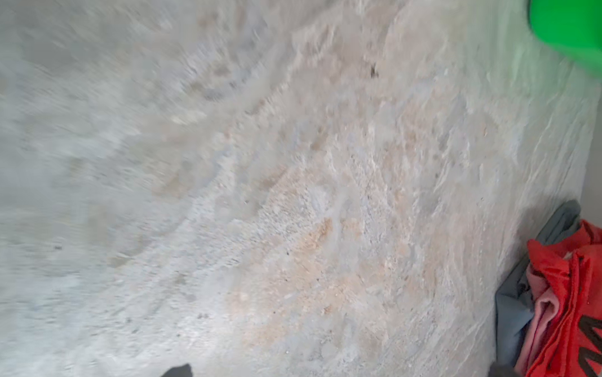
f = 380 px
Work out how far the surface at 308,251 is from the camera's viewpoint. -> approximately 270 mm
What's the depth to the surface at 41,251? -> approximately 183 mm
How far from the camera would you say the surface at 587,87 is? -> approximately 499 mm
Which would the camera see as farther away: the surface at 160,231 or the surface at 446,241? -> the surface at 446,241
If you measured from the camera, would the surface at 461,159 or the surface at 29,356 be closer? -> the surface at 29,356
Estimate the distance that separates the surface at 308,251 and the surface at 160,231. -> approximately 101 mm
